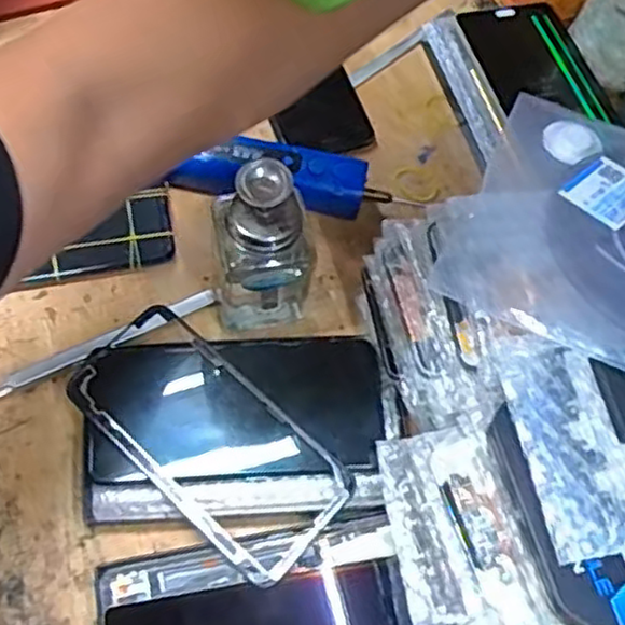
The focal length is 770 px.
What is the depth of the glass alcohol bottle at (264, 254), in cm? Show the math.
Edges: (257, 158), (268, 326)
True size ≈ 9.1 cm
Size in pixels = √((268 − 257)² + (326 − 158)²) = 168 px
Distance from the camera = focal length × true size ÷ size in pixels = 770 × 9.1 ÷ 168 = 41.7 cm
